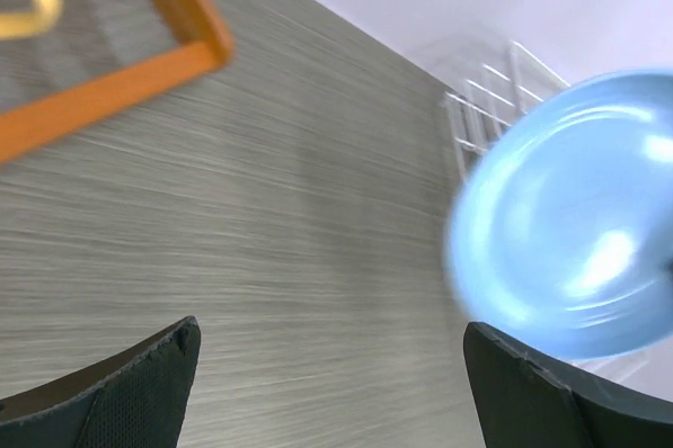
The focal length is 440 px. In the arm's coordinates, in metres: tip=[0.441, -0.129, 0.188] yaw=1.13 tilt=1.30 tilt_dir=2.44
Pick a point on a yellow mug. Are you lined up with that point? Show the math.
Yellow mug: pixel (17, 25)
Spot straight below the gripper: (141, 365)
Offset right in the picture ≈ -0.100 m
Offset up in the picture ≈ 0.122 m
Picture right, in the arm's axes = (cos(yaw), sin(yaw)) = (cos(1.13), sin(1.13)) = (0.427, 0.904)
Picture up, in the arm's axes = (-sin(yaw), cos(yaw)) = (-0.904, 0.427)
Move = offset right × picture right + offset up × picture up = -0.100 × (0.427, 0.904) + 0.122 × (-0.904, 0.427) = (-0.153, -0.038) m
Goal = tip + move = (0.441, -0.129) + (-0.153, -0.038) = (0.288, -0.167) m
Distance to move = √((-0.153)² + (-0.038)²) = 0.158 m
Lined up (within 0.02 m)? 0.158 ≥ 0.02, so no
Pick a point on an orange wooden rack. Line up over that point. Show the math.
Orange wooden rack: pixel (19, 130)
Spot straight below the gripper: (141, 365)
Offset right in the picture ≈ -0.087 m
Offset up in the picture ≈ 0.109 m
Picture right, in the arm's axes = (cos(yaw), sin(yaw)) = (cos(1.13), sin(1.13)) = (0.427, 0.904)
Picture up, in the arm's axes = (-sin(yaw), cos(yaw)) = (-0.904, 0.427)
Move = offset right × picture right + offset up × picture up = -0.087 × (0.427, 0.904) + 0.109 × (-0.904, 0.427) = (-0.136, -0.032) m
Goal = tip + move = (0.441, -0.129) + (-0.136, -0.032) = (0.305, -0.161) m
Distance to move = √((-0.136)² + (-0.032)²) = 0.140 m
Lined up to begin with (within 0.02 m)? 0.140 ≥ 0.02, so no
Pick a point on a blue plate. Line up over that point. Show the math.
Blue plate: pixel (573, 220)
Spot straight below the gripper: (141, 365)
Offset right in the picture ≈ 0.205 m
Offset up in the picture ≈ 0.099 m
Picture right, in the arm's axes = (cos(yaw), sin(yaw)) = (cos(1.13), sin(1.13)) = (0.427, 0.904)
Picture up, in the arm's axes = (-sin(yaw), cos(yaw)) = (-0.904, 0.427)
Move = offset right × picture right + offset up × picture up = 0.205 × (0.427, 0.904) + 0.099 × (-0.904, 0.427) = (-0.002, 0.228) m
Goal = tip + move = (0.441, -0.129) + (-0.002, 0.228) = (0.439, 0.099) m
Distance to move = √((-0.002)² + 0.228²) = 0.228 m
Lined up to begin with (within 0.02 m)? 0.228 ≥ 0.02, so no
